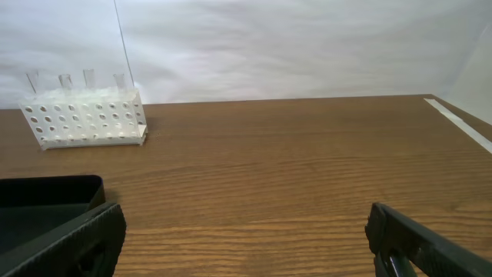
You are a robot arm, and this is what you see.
the white perforated plastic rack width across:
9.8cm.
distance camera to the white perforated plastic rack:
41.7cm.
longest extent of the white perforated plastic rack:
18.5cm.
